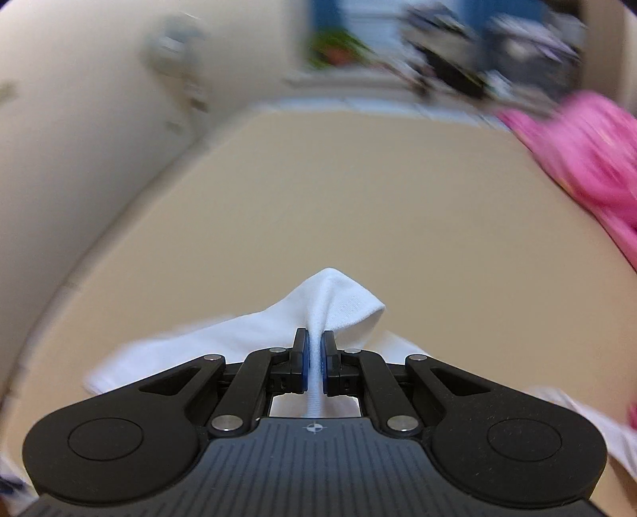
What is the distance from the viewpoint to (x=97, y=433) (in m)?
0.043

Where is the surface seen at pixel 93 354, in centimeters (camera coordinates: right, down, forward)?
(-36.6, 13.8, 36.5)

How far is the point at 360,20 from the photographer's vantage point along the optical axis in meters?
1.560

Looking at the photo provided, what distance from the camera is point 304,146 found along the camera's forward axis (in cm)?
81.0

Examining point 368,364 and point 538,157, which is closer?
point 368,364

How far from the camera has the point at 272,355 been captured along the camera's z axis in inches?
3.72

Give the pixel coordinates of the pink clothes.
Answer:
[589,155]

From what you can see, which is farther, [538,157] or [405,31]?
[405,31]

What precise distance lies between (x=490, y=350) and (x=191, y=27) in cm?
183.6

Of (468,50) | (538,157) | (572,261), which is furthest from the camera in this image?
(468,50)

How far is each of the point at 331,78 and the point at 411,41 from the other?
528 mm

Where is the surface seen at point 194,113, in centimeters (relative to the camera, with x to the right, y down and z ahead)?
(-84.1, -104.6, 168.6)

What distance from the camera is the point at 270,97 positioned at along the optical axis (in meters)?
1.645

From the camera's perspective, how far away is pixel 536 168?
70.1 cm

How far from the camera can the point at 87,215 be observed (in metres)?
1.215

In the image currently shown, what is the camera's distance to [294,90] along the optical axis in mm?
1580

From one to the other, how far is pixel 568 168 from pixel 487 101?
900mm

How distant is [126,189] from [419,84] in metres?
1.751
